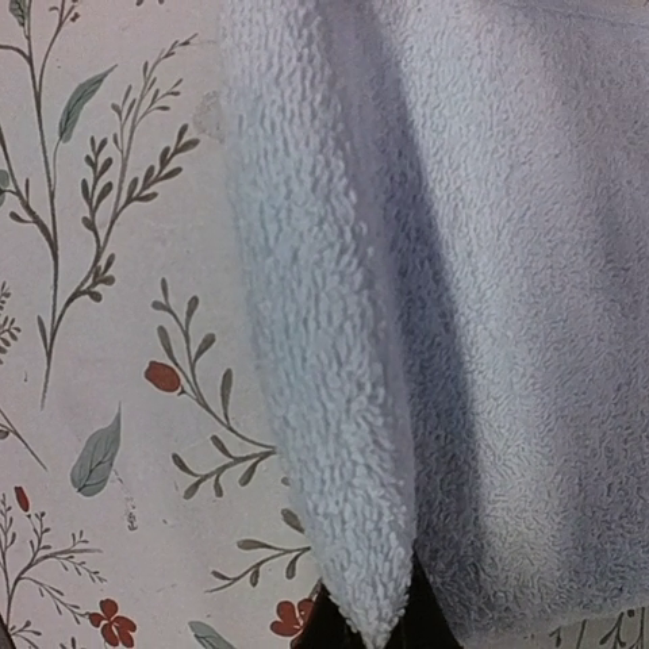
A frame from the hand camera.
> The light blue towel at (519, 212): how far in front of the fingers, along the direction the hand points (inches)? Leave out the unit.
1.6
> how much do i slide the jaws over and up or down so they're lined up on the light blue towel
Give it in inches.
1.3 to the right and 2.6 up
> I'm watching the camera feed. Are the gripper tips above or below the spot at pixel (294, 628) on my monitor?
above
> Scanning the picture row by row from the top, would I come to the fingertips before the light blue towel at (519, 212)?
no
